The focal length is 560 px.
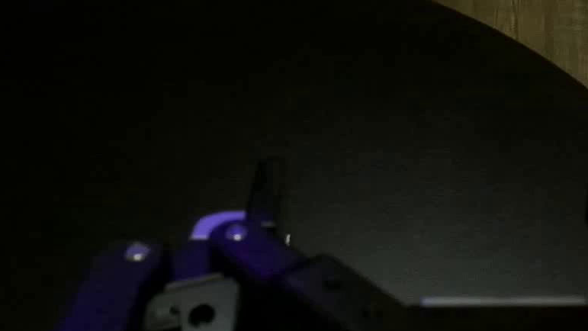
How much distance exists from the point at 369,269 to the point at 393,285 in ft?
0.084

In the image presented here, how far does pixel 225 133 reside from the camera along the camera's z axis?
0.426 meters

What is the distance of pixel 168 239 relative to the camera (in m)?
0.452

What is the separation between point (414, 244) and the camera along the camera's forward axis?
0.457 m

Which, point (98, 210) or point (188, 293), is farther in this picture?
point (98, 210)

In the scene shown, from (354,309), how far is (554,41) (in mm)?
1145

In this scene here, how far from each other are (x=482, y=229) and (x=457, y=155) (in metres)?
0.068

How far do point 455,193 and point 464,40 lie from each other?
4.82 inches

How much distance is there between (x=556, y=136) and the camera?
0.429m

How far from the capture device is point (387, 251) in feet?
1.503

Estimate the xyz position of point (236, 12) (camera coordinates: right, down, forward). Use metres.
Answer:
(-0.041, -0.110, 0.399)

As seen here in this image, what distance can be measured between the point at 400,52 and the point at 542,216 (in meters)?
0.182

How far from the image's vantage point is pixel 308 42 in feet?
1.334

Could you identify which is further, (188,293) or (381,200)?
(381,200)

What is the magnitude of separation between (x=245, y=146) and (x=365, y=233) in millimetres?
120

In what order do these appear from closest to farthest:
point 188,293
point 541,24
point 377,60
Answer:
point 188,293 < point 377,60 < point 541,24

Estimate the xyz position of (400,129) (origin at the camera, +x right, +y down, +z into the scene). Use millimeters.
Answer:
(83, -28, 427)

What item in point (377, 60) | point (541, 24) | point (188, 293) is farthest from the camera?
point (541, 24)

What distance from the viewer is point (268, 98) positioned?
1.373ft

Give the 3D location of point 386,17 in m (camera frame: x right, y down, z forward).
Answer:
(0.068, -0.109, 0.402)

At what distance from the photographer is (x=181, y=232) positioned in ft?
1.478

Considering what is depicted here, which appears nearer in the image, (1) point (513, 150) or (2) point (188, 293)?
(2) point (188, 293)

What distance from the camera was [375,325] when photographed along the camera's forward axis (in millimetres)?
83
